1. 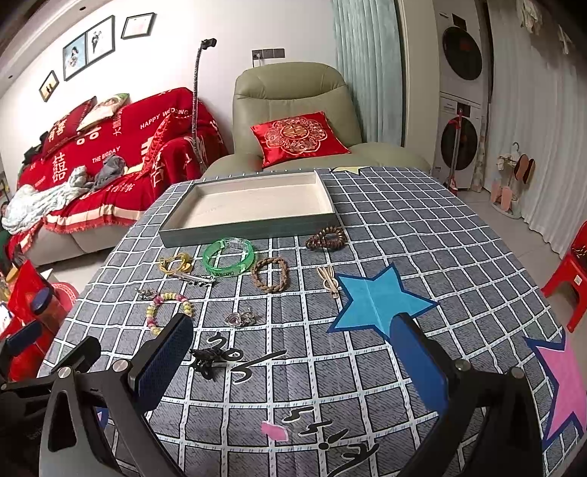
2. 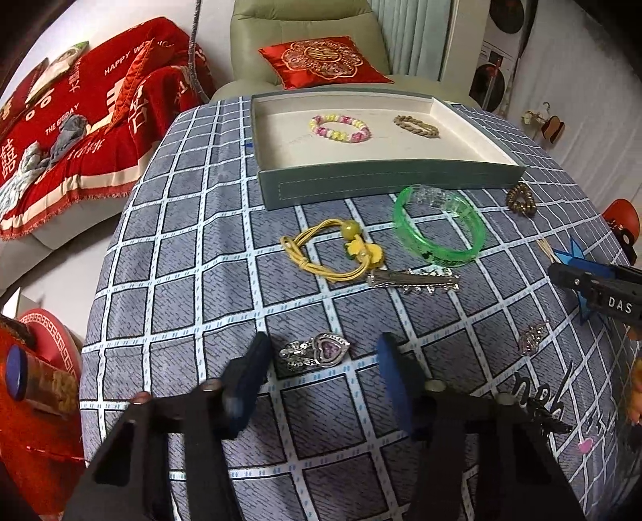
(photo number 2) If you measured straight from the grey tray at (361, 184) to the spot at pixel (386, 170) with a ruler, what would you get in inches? 0.9 inches
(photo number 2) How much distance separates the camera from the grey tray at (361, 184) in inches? 7.0 inches
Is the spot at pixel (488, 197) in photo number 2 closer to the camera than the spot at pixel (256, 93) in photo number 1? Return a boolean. true
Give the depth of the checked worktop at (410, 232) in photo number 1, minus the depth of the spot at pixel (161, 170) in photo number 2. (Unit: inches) 5.5 inches
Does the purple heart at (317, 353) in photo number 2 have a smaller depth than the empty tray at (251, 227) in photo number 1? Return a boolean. true
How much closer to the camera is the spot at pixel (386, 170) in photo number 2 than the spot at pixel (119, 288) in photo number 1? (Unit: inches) 4.6 inches
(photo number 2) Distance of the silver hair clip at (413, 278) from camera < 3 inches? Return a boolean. false
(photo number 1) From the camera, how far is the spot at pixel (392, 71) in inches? 37.9 inches
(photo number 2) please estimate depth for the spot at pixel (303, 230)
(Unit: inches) 6.6 inches
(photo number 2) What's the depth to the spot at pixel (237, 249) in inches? 6.2 inches
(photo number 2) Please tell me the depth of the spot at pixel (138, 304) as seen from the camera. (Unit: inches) 5.2 inches
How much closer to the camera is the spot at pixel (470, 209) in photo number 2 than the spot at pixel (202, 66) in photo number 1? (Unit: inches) 47.5 inches
